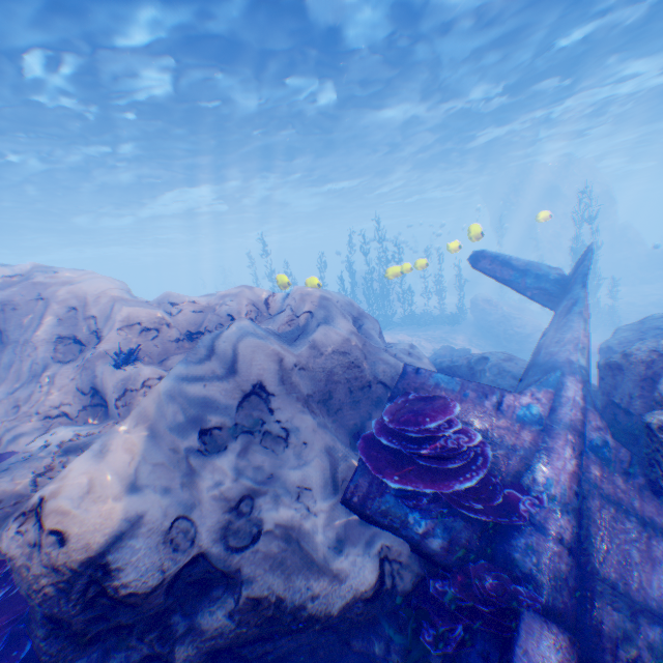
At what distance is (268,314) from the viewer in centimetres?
823

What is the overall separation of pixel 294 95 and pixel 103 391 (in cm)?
1527

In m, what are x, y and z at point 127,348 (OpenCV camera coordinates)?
(-4.05, 0.34, 6.60)

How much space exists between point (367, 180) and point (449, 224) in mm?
51343

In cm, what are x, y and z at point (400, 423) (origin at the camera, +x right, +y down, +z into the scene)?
(93, 123, 445)

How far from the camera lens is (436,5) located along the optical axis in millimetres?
11086

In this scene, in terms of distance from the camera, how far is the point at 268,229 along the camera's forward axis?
166 feet

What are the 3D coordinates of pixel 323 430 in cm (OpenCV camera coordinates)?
(-13, 165, 552)

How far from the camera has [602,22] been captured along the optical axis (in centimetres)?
1303

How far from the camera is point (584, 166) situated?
32.8 m

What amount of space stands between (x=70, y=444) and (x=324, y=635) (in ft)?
14.9

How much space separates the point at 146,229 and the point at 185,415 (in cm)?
4193

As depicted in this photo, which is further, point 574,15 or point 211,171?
point 211,171

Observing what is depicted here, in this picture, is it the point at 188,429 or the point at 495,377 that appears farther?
the point at 495,377

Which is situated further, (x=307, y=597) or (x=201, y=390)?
(x=201, y=390)

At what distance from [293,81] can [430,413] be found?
1564 cm

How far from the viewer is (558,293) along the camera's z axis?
324 inches

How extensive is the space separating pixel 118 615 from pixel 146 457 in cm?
157

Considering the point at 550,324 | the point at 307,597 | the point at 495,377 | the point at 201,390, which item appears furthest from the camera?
the point at 495,377

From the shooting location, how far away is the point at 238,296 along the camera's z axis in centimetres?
804

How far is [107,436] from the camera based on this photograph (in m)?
4.23

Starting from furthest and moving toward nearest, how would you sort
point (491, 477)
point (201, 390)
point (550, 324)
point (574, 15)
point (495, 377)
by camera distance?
point (574, 15) > point (495, 377) > point (550, 324) > point (201, 390) > point (491, 477)

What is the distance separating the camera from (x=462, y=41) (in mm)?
13102
